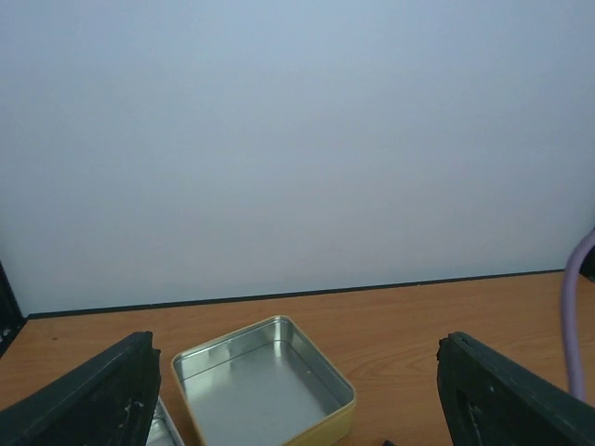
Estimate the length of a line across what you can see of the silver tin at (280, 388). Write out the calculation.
True span ≈ 19.3 cm
Edges: (193, 421), (335, 368)
Span in pixels = √((335 - 193)² + (421 - 368)²) = 152 px
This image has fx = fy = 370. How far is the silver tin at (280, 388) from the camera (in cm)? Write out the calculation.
Distance = focal length · true span / span in pixels = 370 · 19.3 / 152 = 47.0 cm
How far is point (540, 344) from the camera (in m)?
0.597
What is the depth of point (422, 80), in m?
0.589
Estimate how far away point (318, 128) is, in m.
0.596
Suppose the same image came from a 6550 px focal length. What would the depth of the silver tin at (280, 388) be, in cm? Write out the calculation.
Distance = focal length · true span / span in pixels = 6550 · 19.3 / 152 = 831.7 cm
